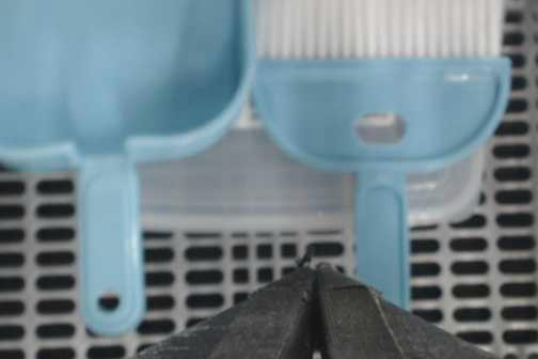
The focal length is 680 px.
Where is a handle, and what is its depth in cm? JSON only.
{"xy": [110, 255], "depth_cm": 29.1}
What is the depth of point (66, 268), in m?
0.40
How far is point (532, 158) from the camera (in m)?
0.41
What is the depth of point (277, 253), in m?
0.41
